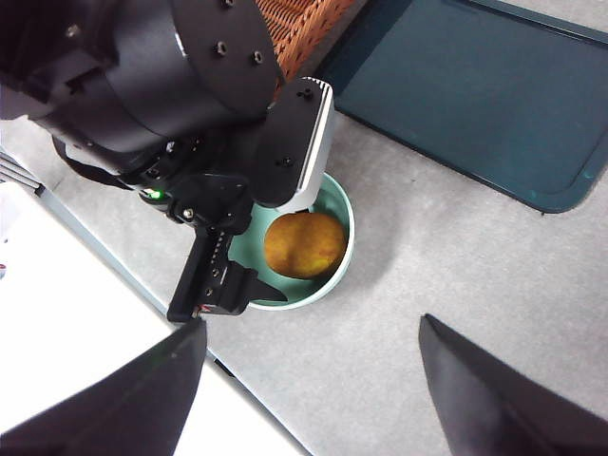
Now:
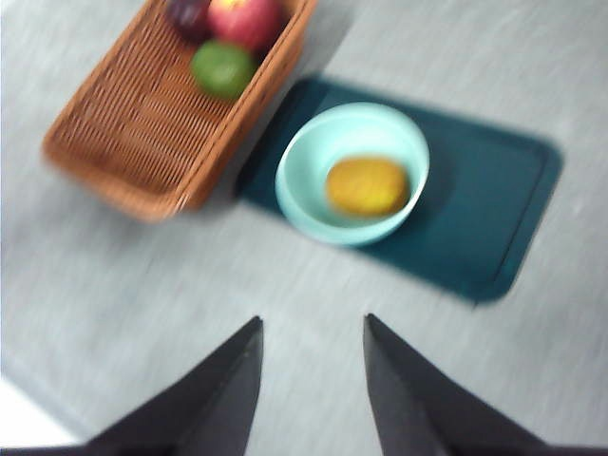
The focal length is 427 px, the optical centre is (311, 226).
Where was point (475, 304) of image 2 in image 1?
[545, 209]
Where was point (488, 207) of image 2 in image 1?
[574, 117]
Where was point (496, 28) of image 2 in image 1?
out of view
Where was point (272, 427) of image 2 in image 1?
[325, 300]
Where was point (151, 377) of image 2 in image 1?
hidden
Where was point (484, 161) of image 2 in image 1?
[576, 71]
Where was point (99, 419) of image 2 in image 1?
[168, 277]
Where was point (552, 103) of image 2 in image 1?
out of view
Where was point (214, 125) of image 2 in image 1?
[298, 21]
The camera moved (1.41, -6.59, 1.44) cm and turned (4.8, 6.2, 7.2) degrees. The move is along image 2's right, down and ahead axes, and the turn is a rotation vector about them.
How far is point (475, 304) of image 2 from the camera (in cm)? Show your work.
Same point in image 1: (545, 209)
Lens distortion: small
With the camera's turn undone = (545, 209) rotated by (-4.8, -6.2, -7.2) degrees = (486, 220)
Shift in y = 220 − 304 = -84 px
Pixels from centre = 220 − 226 = -6 px
Depth = (focal length × move down − pixels from centre × move ahead) ÷ shift = (427 × (-6.59) − (-6) × 1.44) ÷ (-84) = (-2813.93 − (-8.64)) ÷ (-84) = -2805.29 ÷ (-84) = 33.4 cm
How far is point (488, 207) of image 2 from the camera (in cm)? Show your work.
Same point in image 1: (574, 117)
Lens distortion: small
With the camera's turn undone = (574, 117) rotated by (-4.8, -6.2, -7.2) degrees = (498, 132)
Shift in y = 132 − 207 = -75 px
Pixels from centre = 132 − 226 = -94 px
Depth = (focal length × move down − pixels from centre × move ahead) ÷ shift = (427 × (-6.59) − (-94) × 1.44) ÷ (-75) = (-2813.93 − (-135.36)) ÷ (-75) = -2678.57 ÷ (-75) = 35.7 cm
